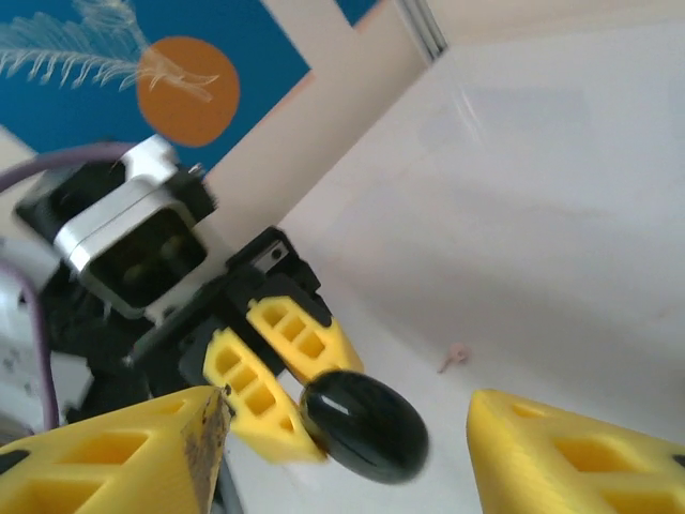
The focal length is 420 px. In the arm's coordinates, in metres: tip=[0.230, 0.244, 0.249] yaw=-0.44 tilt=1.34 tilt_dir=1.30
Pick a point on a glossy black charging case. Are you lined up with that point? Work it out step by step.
Glossy black charging case: at (363, 426)
Spot straight below the gripper: below the image
Error right in the image ≈ -0.018 m
Error up in the image ≈ 0.014 m
Image right, in the arm's axes = (cos(yaw), sin(yaw)) = (cos(-0.44), sin(-0.44)) = (0.905, -0.426)
Image up, in the arm's axes = (-sin(yaw), cos(yaw)) = (0.426, 0.905)
Move = error right × image right + error up × image up = -0.018 × (0.905, -0.426) + 0.014 × (0.426, 0.905) = (-0.010, 0.020) m
Target = tip + move = (0.230, 0.244) + (-0.010, 0.020) = (0.220, 0.264) m
Length of the move = √((-0.010)² + 0.020²) = 0.022 m
Lined up (within 0.02 m)? 0.022 ≥ 0.02, so no
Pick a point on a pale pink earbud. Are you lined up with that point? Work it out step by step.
Pale pink earbud: at (458, 356)
Spot straight below the gripper: below the image
Error right in the image ≈ -0.043 m
Error up in the image ≈ 0.160 m
Image right, in the arm's axes = (cos(yaw), sin(yaw)) = (cos(-0.44), sin(-0.44)) = (0.905, -0.426)
Image up, in the arm's axes = (-sin(yaw), cos(yaw)) = (0.426, 0.905)
Move = error right × image right + error up × image up = -0.043 × (0.905, -0.426) + 0.160 × (0.426, 0.905) = (0.029, 0.163) m
Target = tip + move = (0.230, 0.244) + (0.029, 0.163) = (0.259, 0.407) m
Length of the move = √(0.029² + 0.163²) = 0.166 m
Lined up (within 0.02 m)? 0.166 ≥ 0.02, so no
